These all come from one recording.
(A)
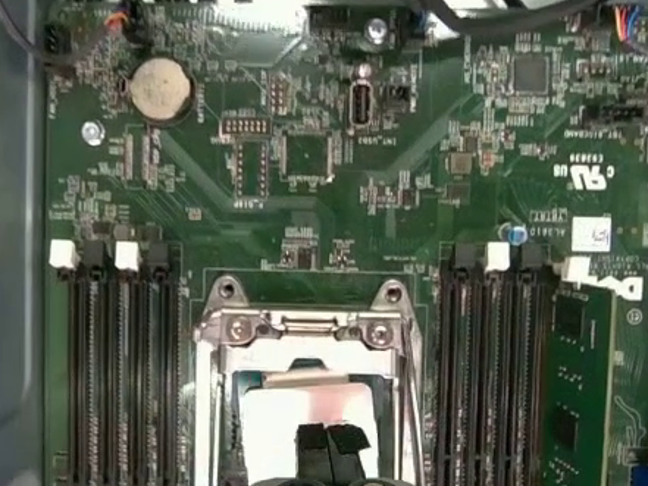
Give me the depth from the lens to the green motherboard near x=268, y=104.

Approximately 0.194 m

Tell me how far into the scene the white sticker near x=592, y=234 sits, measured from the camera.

Approximately 0.200 m

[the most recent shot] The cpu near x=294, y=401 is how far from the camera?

Approximately 0.186 m

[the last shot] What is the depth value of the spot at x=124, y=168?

Approximately 0.193 m

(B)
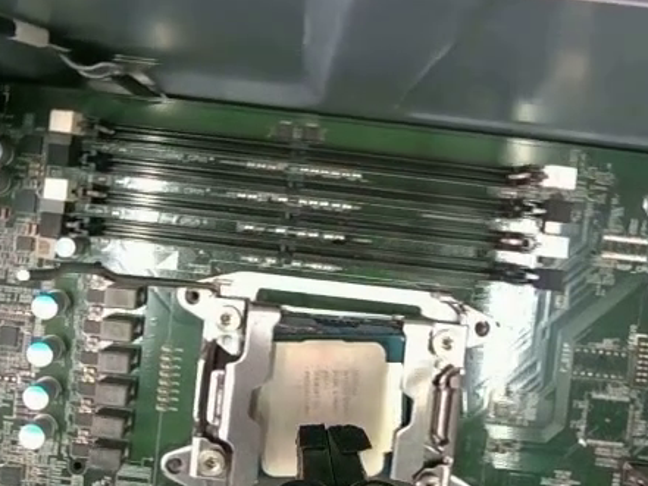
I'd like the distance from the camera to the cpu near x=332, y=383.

Approximately 0.183 m

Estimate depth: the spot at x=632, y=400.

Approximately 0.197 m

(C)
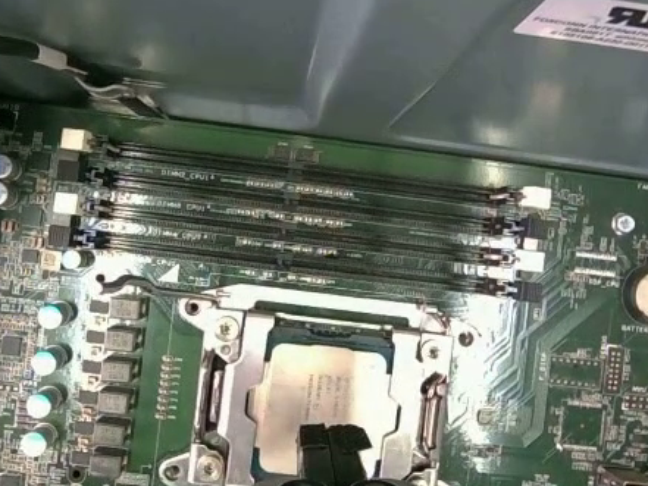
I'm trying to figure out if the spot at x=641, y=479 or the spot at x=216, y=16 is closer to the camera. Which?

The spot at x=216, y=16

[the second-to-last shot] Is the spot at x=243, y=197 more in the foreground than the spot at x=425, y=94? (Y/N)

N

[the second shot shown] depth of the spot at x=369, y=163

Approximately 0.187 m

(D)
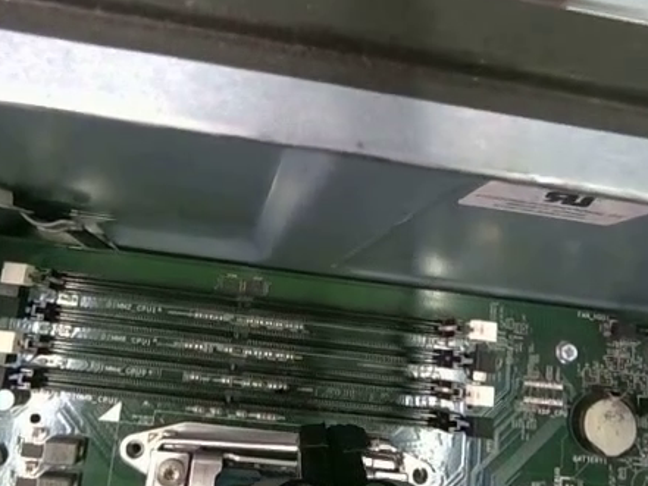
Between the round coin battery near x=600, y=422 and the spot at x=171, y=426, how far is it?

Approximately 0.146 m

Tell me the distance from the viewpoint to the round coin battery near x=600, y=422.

Approximately 0.208 m

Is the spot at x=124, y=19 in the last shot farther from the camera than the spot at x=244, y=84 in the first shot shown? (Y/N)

N

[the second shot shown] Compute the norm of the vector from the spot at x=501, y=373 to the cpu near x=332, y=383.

Approximately 0.056 m

